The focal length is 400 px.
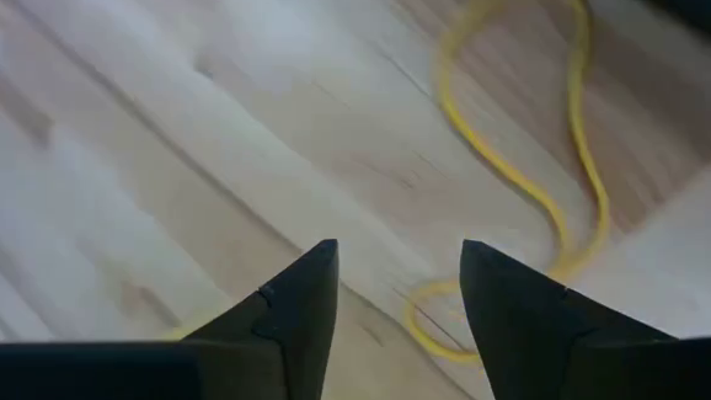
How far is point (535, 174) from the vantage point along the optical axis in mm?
117

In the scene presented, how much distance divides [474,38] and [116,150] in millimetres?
188

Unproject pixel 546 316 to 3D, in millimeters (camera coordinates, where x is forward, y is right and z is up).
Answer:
(68, 33, -20)

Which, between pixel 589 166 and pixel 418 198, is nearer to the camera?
pixel 589 166

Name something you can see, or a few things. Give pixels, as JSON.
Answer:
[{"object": "yellow rubber band", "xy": [536, 184]}]

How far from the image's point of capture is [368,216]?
14.9 cm

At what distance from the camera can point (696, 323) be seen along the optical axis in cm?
10.8

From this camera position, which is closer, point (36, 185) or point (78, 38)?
point (78, 38)

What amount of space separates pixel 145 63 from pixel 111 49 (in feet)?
0.082

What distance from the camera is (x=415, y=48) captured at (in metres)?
0.125

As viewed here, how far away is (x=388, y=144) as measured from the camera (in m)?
0.138

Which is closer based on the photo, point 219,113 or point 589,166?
point 589,166

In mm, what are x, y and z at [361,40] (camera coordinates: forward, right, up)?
(132, 2, 53)

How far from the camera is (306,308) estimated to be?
0.229 feet

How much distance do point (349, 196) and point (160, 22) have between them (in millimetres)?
113

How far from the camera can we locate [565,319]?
6.5 centimetres

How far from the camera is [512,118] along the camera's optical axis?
0.382ft

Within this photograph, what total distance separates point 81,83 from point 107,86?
0.84 inches
